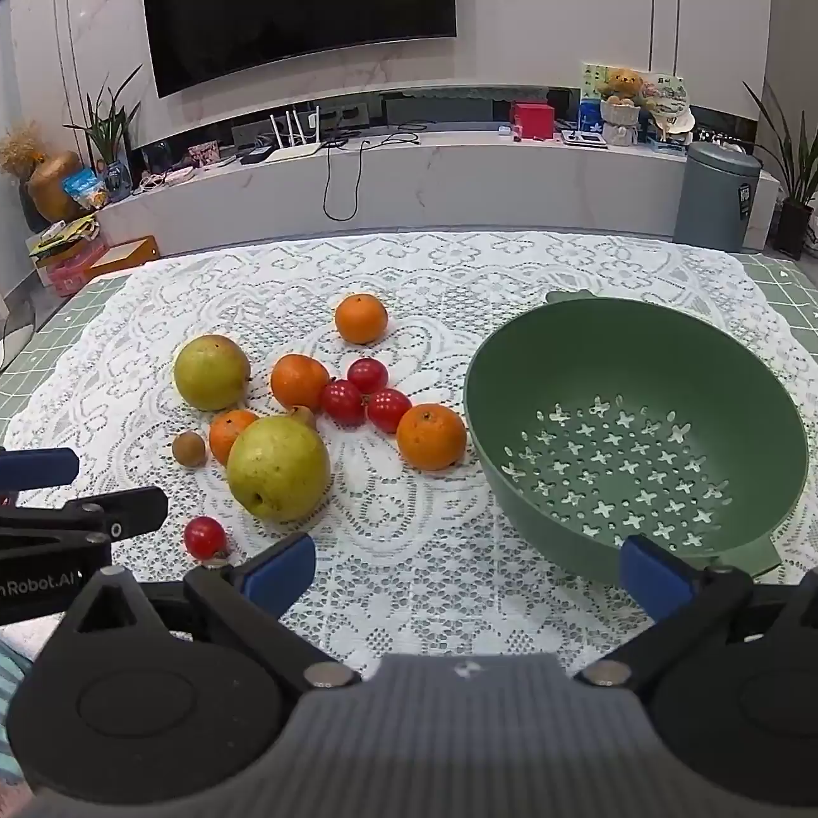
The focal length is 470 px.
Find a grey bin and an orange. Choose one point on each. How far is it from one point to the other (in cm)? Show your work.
Grey bin: pixel (720, 178), depth: about 112.6 cm
Orange: pixel (432, 431), depth: about 29.1 cm
Difference in the image plane: about 107.2 cm
Depth difference = 112.6 - 29.1 = 83.5 cm
Straight-line distance = sqrt(difference in the image plane^2 + depth difference^2) = sqrt(107.2^2 + 83.5^2) = 135.9 cm
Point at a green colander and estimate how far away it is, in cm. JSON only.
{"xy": [614, 420], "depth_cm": 33.5}
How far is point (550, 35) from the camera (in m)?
1.219
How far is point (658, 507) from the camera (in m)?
0.282
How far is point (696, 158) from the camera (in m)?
1.161
